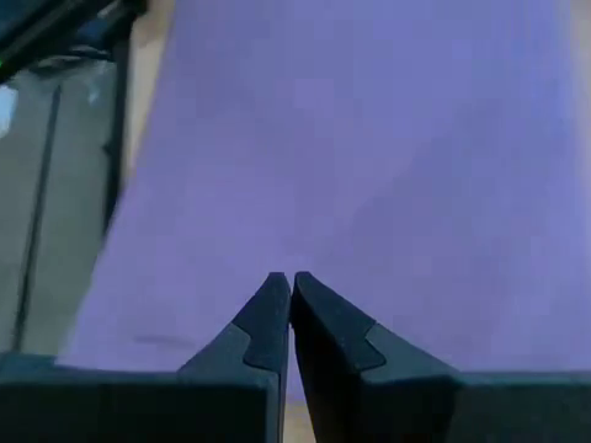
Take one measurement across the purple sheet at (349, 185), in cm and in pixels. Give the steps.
Physical size: about 23.7 cm
Edge pixels: (131, 185), (584, 185)
Size in pixels = 584 - 131 = 453 px
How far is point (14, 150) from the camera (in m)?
2.078
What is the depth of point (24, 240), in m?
1.695
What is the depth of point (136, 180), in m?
0.269
